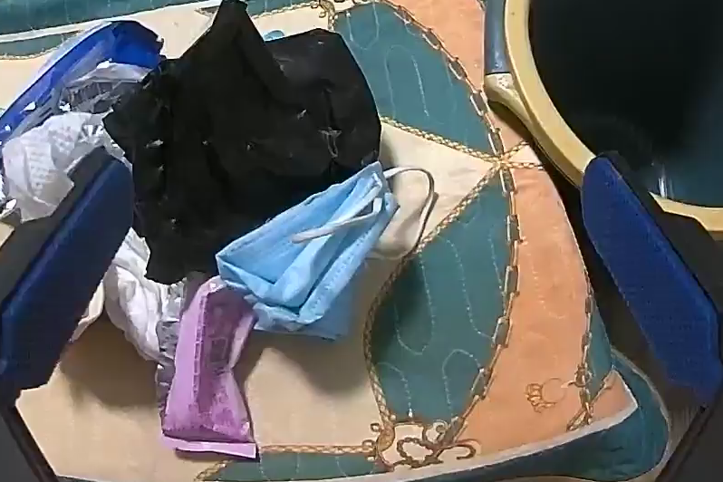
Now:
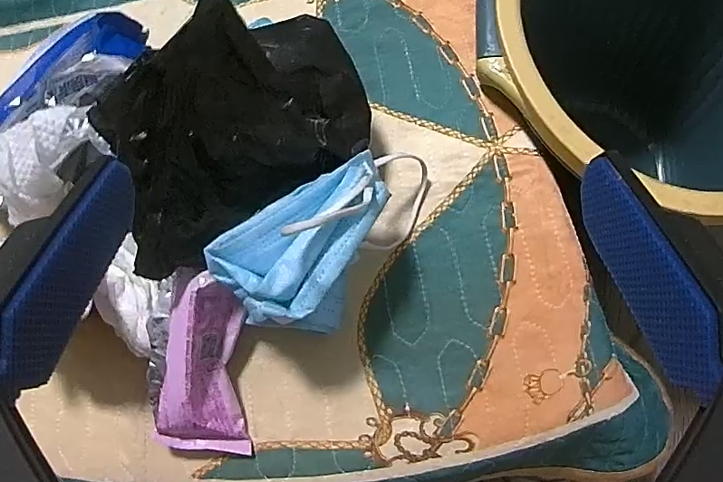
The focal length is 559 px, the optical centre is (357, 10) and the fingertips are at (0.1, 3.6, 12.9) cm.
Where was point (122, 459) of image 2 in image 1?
[129, 461]
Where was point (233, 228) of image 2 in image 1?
[245, 235]
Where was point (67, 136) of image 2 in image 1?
[82, 142]
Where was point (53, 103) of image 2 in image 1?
[67, 109]
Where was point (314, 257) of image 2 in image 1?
[324, 265]
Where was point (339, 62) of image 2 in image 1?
[351, 77]
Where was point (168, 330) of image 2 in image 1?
[178, 333]
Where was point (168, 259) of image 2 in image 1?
[180, 264]
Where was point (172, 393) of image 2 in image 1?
[180, 396]
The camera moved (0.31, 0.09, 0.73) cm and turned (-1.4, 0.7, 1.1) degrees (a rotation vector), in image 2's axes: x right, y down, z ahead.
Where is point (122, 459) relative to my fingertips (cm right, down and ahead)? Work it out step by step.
Match in image 1: (129, 461)
Lens distortion: too large to triangulate
Depth by eye: about 19.9 cm
Right of the camera: about -12.1 cm
Down from the camera: about 23.2 cm
Offset = (right, down, depth) - fingertips = (-12.1, 23.2, 19.9) - (0.1, 3.6, 12.9) = (-12.2, 19.6, 7.0) cm
Between the fingers? no
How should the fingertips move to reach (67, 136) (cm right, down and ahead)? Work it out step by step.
Match in image 1: (82, 142)
Lens distortion: too large to triangulate
Depth by eye: about 24.1 cm
Right of the camera: about -14.1 cm
Down from the camera: about 6.1 cm
Offset = (right, down, depth) - fingertips = (-14.1, 6.1, 24.1) - (0.1, 3.6, 12.9) = (-14.2, 2.5, 11.2) cm
Between the fingers? no
